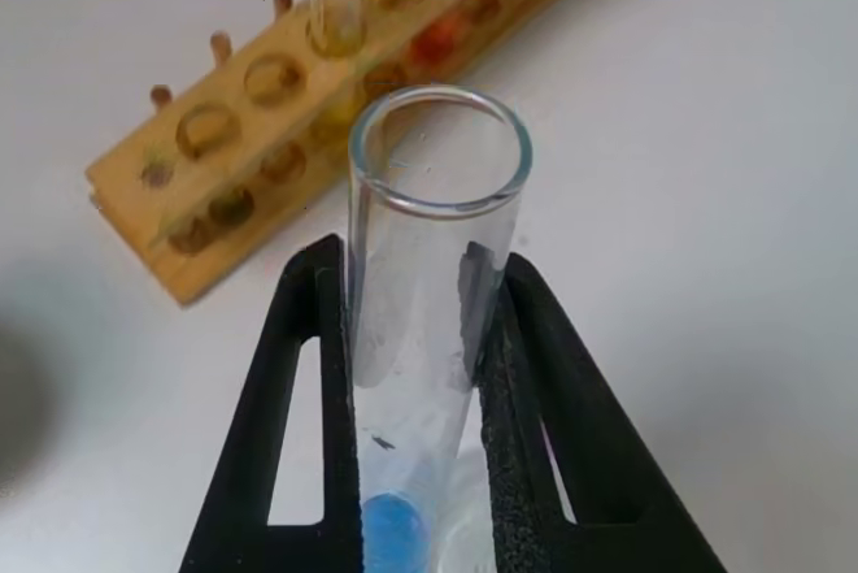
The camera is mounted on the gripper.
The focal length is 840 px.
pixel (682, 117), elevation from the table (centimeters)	0.0
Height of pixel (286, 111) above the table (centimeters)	8.5
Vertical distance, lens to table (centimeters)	35.3
